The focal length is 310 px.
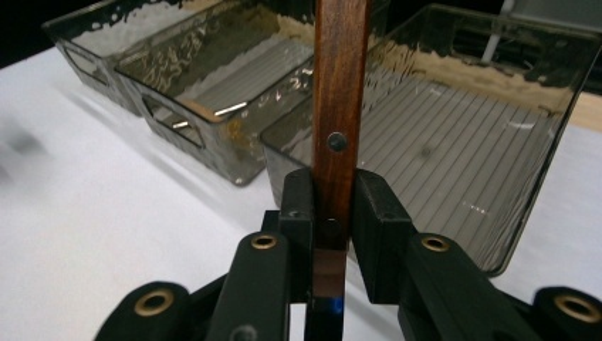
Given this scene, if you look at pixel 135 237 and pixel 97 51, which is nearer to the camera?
pixel 135 237

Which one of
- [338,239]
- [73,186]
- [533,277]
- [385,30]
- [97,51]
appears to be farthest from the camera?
[97,51]

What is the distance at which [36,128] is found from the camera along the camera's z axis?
14.42 inches

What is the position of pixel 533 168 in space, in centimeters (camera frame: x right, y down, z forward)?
(18.8, -0.2, 24.8)

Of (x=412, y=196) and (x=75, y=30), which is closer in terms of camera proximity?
(x=412, y=196)

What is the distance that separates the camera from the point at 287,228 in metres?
0.07

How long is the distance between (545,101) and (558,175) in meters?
0.09

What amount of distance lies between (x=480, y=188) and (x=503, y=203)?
20 mm

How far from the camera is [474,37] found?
31.2 cm

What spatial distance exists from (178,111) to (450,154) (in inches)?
9.43

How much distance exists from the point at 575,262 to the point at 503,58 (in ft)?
0.66

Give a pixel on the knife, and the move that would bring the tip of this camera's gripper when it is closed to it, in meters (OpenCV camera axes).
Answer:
(340, 107), offset (0.002, -0.023, -0.030)

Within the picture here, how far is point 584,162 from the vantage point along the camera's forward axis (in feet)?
0.85

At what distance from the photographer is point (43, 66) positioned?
472mm

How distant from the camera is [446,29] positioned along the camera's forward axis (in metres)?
0.33

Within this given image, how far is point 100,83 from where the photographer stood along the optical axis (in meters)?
0.37

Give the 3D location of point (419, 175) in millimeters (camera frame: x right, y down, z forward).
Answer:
(103, 4, 267)

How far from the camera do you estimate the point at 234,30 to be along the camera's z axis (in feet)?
1.30
